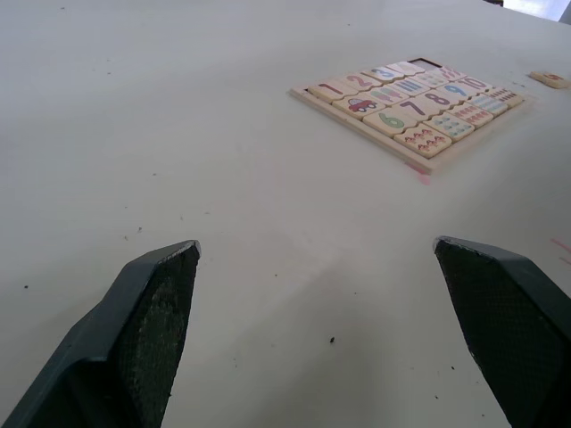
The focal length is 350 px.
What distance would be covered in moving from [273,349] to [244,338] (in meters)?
0.010

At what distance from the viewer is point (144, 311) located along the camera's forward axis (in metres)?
0.065

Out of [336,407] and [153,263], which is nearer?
[153,263]

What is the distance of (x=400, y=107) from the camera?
0.274 m

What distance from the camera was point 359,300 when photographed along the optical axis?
5.41 inches

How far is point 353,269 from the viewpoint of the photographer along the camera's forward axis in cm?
15.0

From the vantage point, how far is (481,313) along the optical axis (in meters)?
0.080

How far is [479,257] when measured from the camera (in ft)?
0.266

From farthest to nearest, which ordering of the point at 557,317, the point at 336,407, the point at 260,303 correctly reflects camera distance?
the point at 260,303
the point at 336,407
the point at 557,317

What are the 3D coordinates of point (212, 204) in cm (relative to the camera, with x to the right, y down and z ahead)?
(-3.5, -0.3, 16.8)

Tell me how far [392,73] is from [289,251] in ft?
0.817

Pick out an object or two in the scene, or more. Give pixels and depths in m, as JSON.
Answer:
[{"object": "board", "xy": [410, 99], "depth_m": 0.287}]

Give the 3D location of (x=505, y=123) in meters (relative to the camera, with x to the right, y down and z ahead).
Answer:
(0.181, -0.073, 0.287)

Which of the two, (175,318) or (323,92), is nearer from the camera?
(175,318)

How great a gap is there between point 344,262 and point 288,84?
0.186m

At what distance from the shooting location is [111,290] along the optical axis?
6.6 cm

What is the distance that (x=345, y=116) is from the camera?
0.837 ft

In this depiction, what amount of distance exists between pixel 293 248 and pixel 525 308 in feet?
0.322
